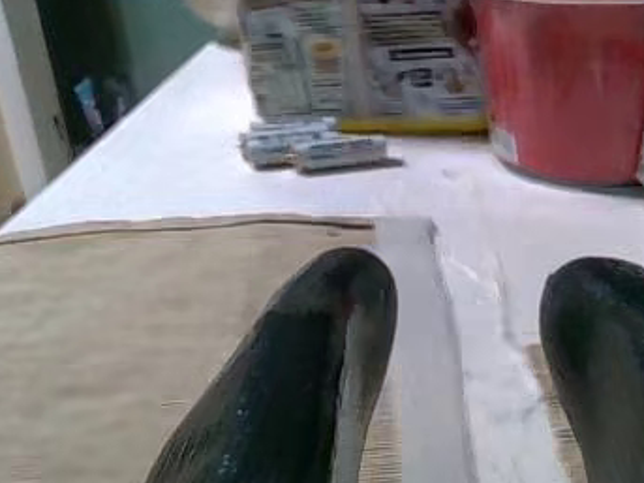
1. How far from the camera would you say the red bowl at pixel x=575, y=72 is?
307 mm
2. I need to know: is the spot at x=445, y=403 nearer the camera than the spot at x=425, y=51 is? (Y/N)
Y
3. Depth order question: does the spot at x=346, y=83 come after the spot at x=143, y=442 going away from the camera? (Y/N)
Y
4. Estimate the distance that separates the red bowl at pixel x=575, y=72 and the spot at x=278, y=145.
155 mm
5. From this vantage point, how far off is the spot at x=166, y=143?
446 mm
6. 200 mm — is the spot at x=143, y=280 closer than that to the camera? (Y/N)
N
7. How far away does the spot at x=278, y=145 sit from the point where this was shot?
391 mm
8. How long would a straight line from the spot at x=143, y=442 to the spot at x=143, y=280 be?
93 mm
